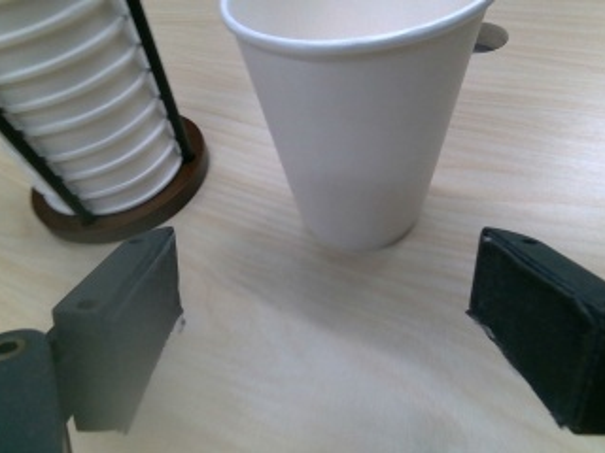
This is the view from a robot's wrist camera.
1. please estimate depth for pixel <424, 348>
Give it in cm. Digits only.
16.0
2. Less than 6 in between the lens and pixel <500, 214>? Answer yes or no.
No.
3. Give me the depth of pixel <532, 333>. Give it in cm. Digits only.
8.1
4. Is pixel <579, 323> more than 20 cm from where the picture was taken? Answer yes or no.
No.
